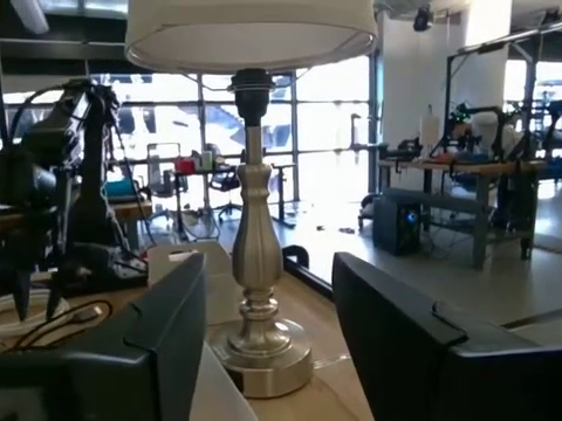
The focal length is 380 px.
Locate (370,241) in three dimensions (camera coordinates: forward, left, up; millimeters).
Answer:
(3905, -872, -305)

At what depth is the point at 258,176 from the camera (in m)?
0.42

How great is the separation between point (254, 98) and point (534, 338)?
2331 millimetres

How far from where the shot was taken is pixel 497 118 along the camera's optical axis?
3356 mm

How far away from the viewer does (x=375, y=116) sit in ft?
15.71

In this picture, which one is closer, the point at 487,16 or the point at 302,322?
the point at 302,322

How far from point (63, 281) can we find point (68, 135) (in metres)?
0.21

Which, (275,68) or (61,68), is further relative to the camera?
(61,68)

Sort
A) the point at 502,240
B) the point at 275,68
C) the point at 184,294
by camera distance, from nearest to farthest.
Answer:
the point at 184,294 < the point at 275,68 < the point at 502,240

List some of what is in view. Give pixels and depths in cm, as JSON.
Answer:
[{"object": "lamp", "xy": [251, 186], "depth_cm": 41.9}]

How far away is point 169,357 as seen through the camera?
0.06 meters

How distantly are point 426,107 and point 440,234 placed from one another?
1.55 meters

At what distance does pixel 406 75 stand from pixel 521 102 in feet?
3.77

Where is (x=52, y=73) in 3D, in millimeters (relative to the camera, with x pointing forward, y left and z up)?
(4064, 2590, 1561)

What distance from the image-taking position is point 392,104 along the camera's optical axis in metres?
4.50

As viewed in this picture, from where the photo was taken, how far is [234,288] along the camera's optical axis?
0.60m

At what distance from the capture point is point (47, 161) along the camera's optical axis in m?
0.49

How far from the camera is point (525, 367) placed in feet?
0.17
